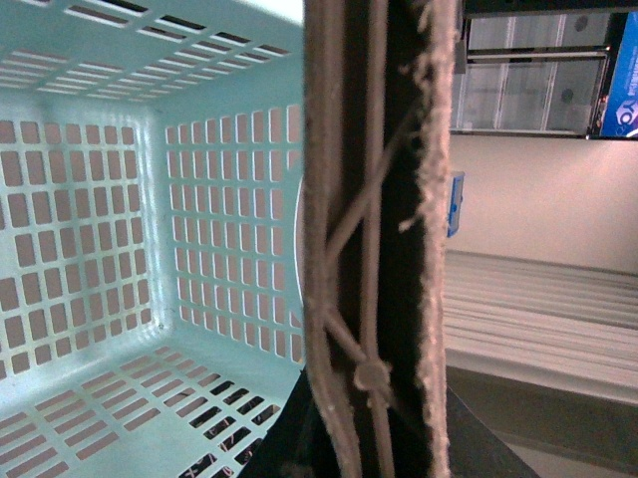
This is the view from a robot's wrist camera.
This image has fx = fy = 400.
Which is at less depth: the surface at (134,138) or the surface at (222,423)? Answer in a sentence.
Answer:
Measured from the camera, the closer of the surface at (134,138) and the surface at (222,423) is the surface at (222,423).
the depth at the surface at (90,169)? Answer in a sentence.
Answer:
The distance between the lens and the surface at (90,169) is 29.7 cm.
Which of the surface at (272,128) and the surface at (182,201) is at the front, depth-wise? Answer in a sentence.
Answer:
Depth-wise, of the surface at (272,128) and the surface at (182,201), the nearer is the surface at (272,128).
